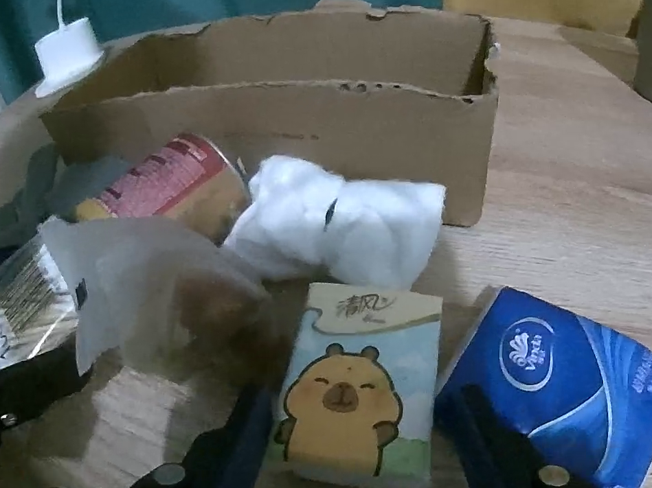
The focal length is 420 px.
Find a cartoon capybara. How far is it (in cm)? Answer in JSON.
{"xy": [345, 408], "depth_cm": 11.4}
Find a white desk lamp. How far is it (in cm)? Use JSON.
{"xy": [70, 51], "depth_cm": 41.3}
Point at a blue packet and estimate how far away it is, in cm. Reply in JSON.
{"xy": [589, 395], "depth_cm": 11.5}
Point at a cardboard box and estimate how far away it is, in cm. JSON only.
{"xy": [356, 88], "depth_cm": 14.4}
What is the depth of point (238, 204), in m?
0.173
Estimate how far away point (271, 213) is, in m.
0.164
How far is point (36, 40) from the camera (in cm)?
47.6
